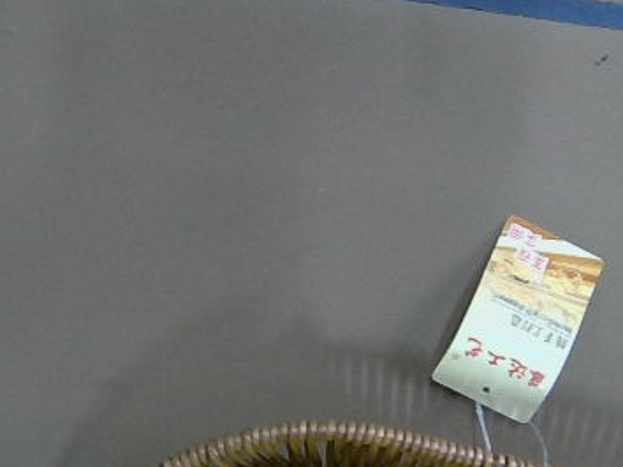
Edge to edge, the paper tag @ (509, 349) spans 42 mm.
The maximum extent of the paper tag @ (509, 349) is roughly 71 mm.
